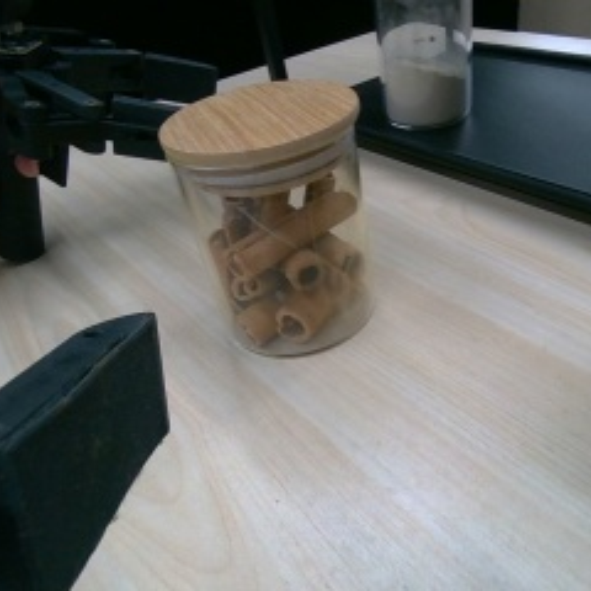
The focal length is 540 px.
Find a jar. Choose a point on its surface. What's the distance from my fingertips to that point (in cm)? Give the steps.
Where the fingertips would meet: pixel (406, 328), depth ≈ 11.2 cm
Jar: pixel (281, 222), depth ≈ 18.3 cm
Forward = object depth - fingertip depth = 18.3 - 11.2 = 7.1 cm
Right of the fingertips ≈ -3.7 cm
Down from the fingertips ≈ -3.2 cm
Straight-line distance = sqrt(forward^2 + right^2 + down^2) = sqrt(7.1^2 + (-3.7)^2 + (-3.2)^2) = 8.6 cm
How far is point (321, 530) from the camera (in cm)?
14.9
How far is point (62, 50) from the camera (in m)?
0.272
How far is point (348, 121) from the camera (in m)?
0.179
